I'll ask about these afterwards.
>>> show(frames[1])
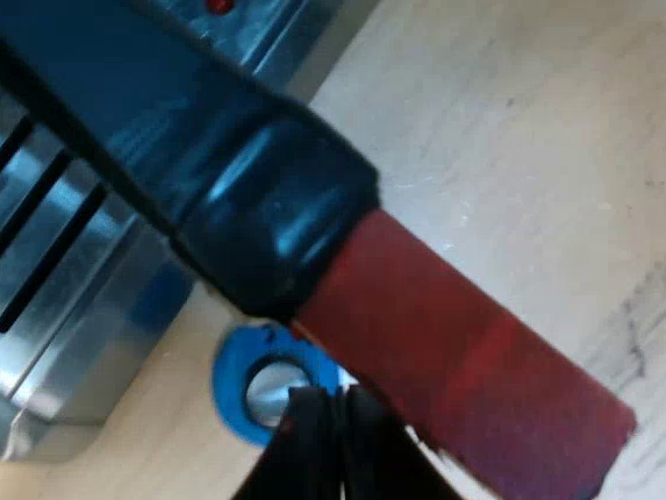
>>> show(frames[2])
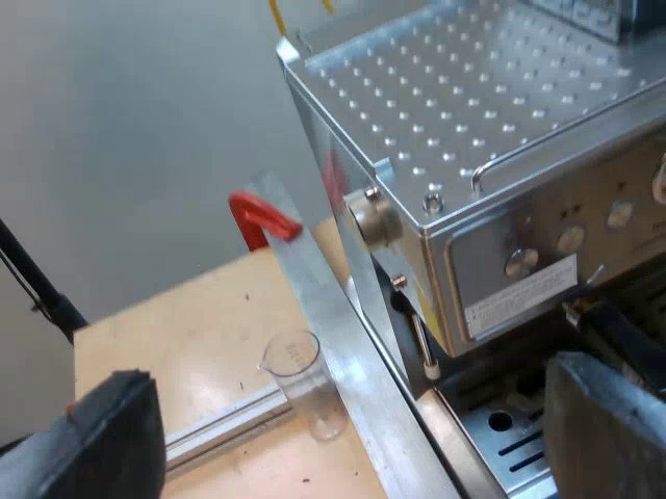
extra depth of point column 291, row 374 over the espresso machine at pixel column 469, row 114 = 179 mm.
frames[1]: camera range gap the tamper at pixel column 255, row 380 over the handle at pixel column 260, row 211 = 177 mm.
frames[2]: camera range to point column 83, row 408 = 98 mm.
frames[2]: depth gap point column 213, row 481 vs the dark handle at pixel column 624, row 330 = 240 mm.
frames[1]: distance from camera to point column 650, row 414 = 295 mm.
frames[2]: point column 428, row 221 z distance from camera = 302 mm.
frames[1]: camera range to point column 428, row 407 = 91 mm.
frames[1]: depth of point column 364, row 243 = 92 mm.
